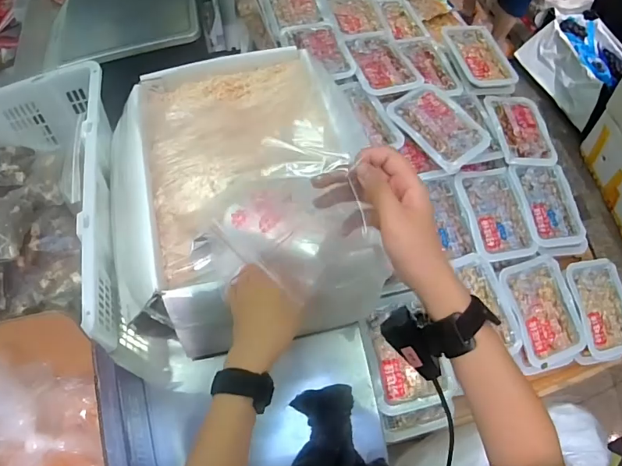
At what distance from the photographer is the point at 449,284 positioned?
37.8 cm

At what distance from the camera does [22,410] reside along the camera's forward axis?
17.18 inches

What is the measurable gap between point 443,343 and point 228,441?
0.197 meters

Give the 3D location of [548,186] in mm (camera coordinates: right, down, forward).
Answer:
(449, -87, 823)

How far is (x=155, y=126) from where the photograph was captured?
683mm

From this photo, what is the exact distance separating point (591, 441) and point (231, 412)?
0.638m

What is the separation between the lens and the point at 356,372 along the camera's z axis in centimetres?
65.8

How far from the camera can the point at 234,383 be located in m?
0.408

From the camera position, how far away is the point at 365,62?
88.0 centimetres

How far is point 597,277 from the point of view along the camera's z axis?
2.422ft

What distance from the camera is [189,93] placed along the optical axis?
0.733 metres

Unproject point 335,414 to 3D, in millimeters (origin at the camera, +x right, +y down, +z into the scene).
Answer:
(37, 226, 578)

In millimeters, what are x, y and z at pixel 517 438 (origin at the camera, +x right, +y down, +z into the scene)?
(181, 166, 352)

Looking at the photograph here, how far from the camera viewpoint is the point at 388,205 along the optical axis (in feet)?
1.210

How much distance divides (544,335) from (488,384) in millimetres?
400
